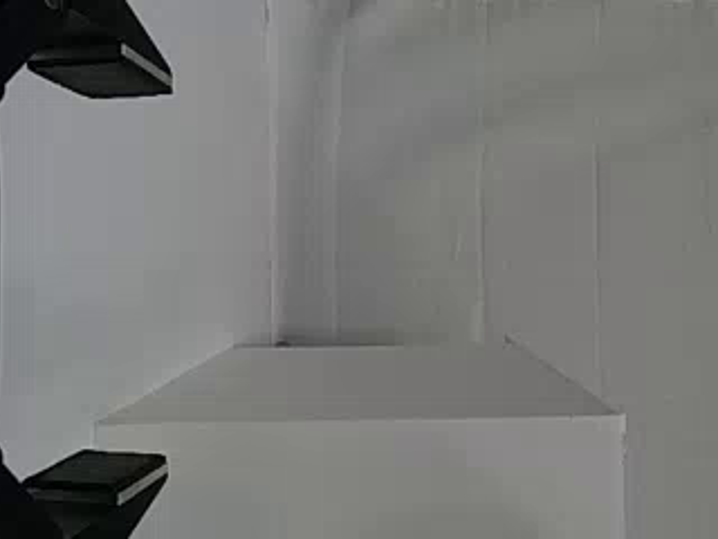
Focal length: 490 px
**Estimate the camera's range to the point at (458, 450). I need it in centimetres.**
36.2 cm

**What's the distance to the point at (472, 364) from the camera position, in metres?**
0.539 m

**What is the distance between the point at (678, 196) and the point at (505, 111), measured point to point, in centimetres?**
38.7 cm

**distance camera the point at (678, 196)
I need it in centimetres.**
91.1 cm

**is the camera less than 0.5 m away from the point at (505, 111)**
no

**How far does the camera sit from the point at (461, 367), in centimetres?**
53.3 cm

